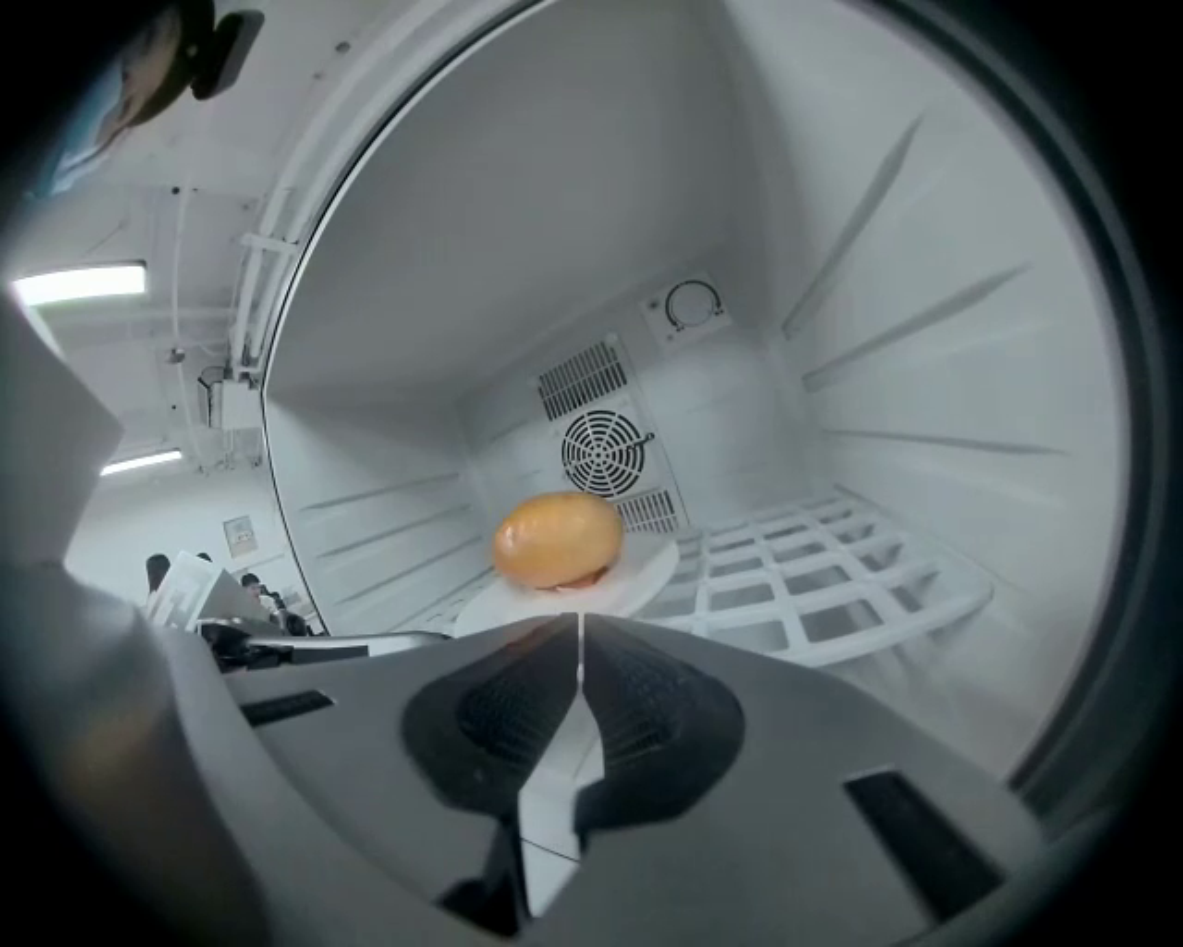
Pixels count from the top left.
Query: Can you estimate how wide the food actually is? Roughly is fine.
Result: About 6 cm, judging by the image.
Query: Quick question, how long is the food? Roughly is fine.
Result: Looks like 8 cm.
